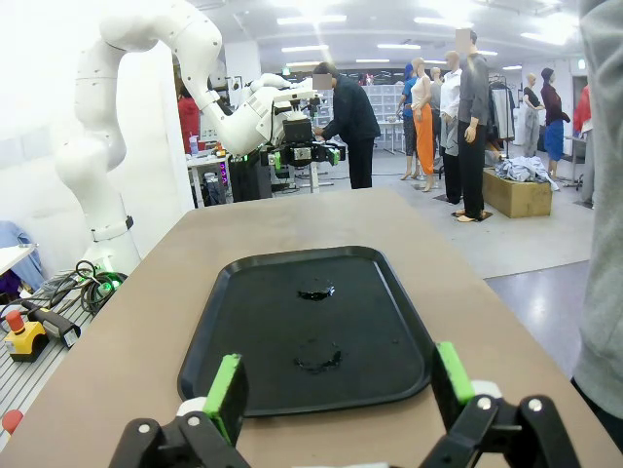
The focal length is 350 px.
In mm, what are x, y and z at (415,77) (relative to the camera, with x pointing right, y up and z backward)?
(1311, 2127, -3952)

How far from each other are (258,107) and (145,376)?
1.842ft

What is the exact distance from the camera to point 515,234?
2.832 m

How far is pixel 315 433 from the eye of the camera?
0.269m

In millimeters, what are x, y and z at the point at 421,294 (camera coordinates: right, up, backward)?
(148, -68, -456)

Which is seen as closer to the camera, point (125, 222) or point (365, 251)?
point (365, 251)

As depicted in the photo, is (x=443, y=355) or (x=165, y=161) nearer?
(x=443, y=355)

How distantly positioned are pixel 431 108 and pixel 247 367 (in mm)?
4258

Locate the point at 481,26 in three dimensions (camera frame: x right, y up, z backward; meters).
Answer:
(2.883, 3.711, -4.625)

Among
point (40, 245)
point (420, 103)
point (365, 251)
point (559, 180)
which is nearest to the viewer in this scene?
point (365, 251)

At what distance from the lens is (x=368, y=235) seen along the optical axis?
2.180 feet

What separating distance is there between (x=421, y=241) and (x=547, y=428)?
0.564m

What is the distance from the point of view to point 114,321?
45.6 centimetres

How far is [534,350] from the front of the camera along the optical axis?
1.044 feet

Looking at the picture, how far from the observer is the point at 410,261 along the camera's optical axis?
54.7 cm

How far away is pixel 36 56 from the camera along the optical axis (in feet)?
4.578

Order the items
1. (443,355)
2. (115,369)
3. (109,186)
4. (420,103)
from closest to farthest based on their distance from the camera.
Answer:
1. (443,355)
2. (115,369)
3. (109,186)
4. (420,103)

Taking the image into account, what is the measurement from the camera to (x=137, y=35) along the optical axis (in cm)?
58.9

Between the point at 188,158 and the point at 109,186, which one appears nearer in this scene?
the point at 109,186

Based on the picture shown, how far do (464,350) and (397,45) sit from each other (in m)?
6.456

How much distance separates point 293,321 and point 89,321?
52.2 cm

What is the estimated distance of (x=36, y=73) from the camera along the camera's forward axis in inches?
56.63

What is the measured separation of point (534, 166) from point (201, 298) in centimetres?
398.9
